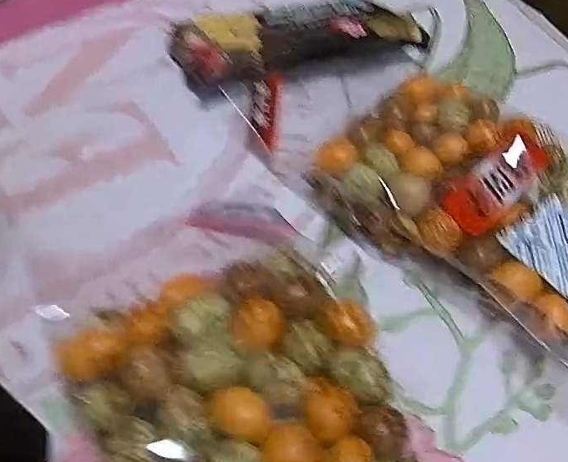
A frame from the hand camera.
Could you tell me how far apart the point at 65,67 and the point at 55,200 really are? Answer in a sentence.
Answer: The actual distance between the point at 65,67 and the point at 55,200 is close to 8.7 centimetres.
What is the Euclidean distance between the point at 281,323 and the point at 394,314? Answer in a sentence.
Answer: The estimated distance from the point at 394,314 to the point at 281,323 is 5.5 centimetres.
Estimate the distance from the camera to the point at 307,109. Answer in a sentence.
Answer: The depth of the point at 307,109 is 28.3 centimetres.
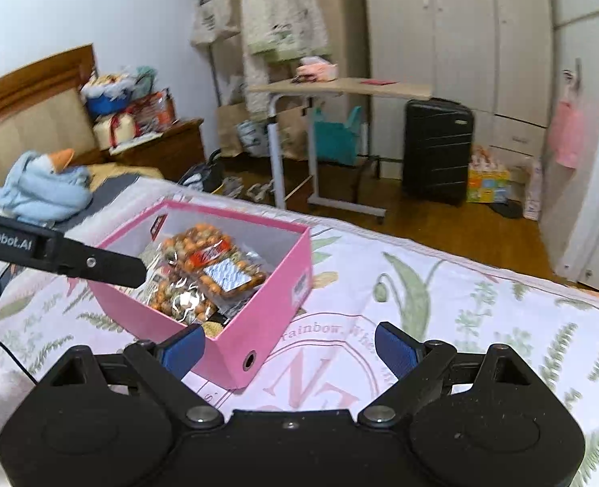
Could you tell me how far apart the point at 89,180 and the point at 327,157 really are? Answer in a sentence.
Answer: The actual distance between the point at 89,180 and the point at 327,157 is close to 111.4 centimetres.
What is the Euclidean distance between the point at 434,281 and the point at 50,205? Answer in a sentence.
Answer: The estimated distance from the point at 50,205 to the point at 434,281 is 102.1 centimetres.
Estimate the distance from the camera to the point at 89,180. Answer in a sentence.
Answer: The depth of the point at 89,180 is 88.3 centimetres.
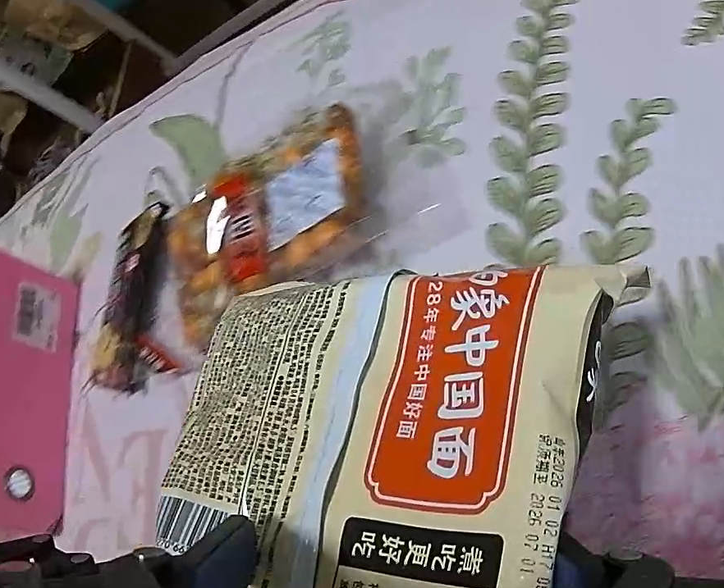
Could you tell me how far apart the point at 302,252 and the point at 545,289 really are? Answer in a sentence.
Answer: The actual distance between the point at 302,252 and the point at 545,289 is close to 15.7 centimetres.
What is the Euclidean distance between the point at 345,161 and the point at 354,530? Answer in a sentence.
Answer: The estimated distance from the point at 354,530 to the point at 345,161 is 18.0 centimetres.
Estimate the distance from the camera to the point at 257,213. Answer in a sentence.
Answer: The depth of the point at 257,213 is 29.5 centimetres.
